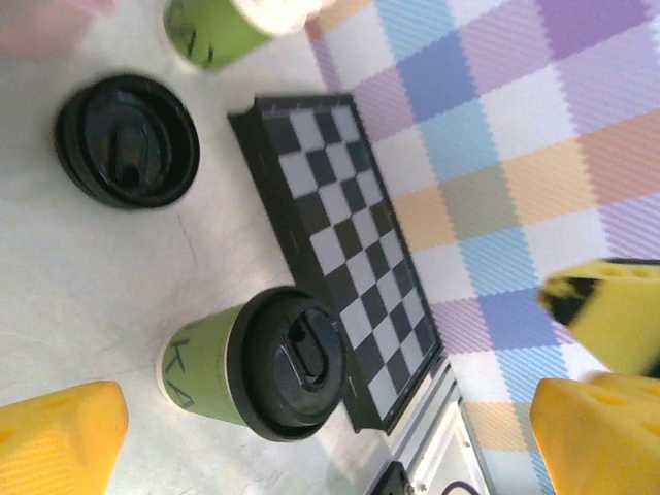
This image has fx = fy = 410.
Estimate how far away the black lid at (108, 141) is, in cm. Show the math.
Physical size ~ 9.1 cm
Endpoints: (56, 141), (197, 141)
Apparent size = 197 - 56 = 141 px
Depth = focal length * physical size / apparent size = 410 * 9.1 / 141 = 26.5 cm
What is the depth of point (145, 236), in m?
0.301
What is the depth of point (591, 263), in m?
0.184
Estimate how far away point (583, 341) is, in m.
0.181
